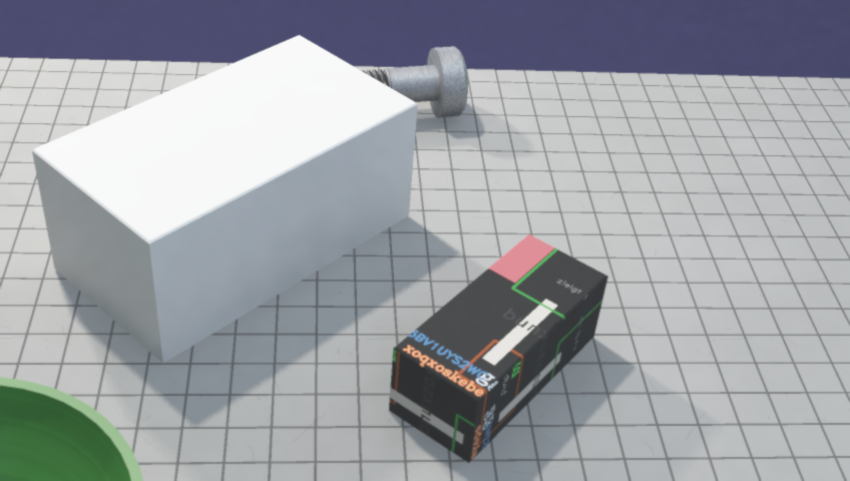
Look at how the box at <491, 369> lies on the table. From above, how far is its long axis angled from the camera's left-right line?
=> 52 deg
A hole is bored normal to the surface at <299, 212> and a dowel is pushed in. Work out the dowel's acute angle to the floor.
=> 0 deg
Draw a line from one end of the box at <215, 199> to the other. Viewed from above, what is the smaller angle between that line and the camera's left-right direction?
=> 47 deg
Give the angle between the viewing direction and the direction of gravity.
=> 50 deg
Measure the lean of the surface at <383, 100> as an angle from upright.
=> 90 deg
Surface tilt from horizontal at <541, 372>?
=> 90 deg
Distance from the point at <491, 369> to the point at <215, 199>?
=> 128 millimetres
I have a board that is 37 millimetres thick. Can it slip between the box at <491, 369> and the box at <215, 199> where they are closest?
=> yes
